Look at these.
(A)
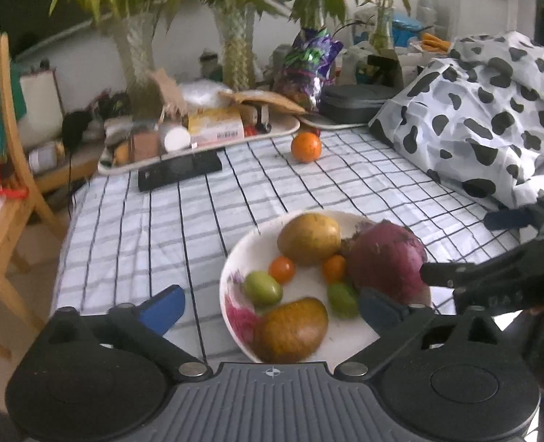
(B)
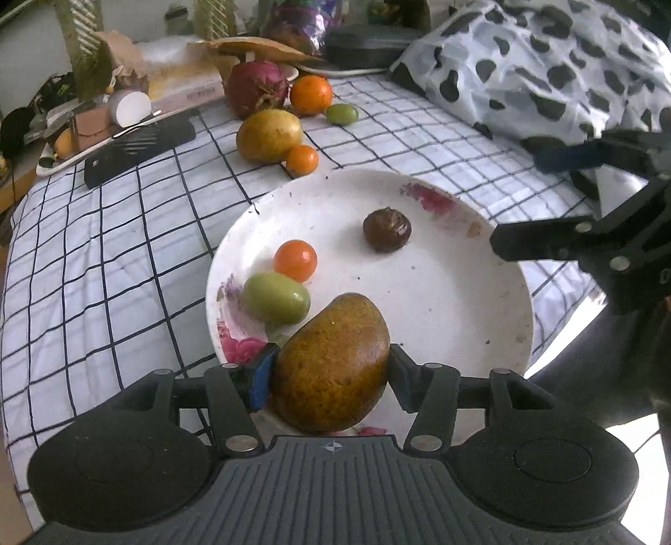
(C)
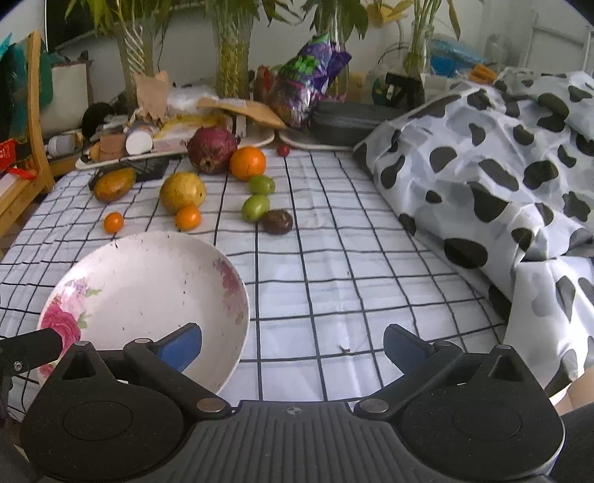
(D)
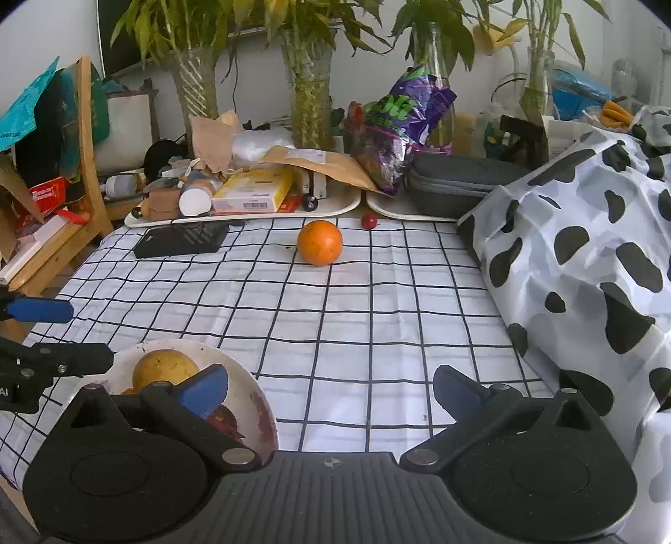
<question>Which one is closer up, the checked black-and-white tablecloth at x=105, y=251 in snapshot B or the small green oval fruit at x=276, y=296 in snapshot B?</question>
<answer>the small green oval fruit</answer>
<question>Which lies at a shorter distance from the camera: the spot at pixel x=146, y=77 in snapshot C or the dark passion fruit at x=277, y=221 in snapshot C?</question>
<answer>the dark passion fruit at x=277, y=221 in snapshot C</answer>
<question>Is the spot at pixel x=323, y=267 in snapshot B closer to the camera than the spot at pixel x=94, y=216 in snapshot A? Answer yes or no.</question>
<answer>yes</answer>
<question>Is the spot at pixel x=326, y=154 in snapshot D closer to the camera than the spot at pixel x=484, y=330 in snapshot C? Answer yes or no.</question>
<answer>no</answer>
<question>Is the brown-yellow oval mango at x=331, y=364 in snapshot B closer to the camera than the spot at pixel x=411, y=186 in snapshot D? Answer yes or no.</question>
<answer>yes</answer>
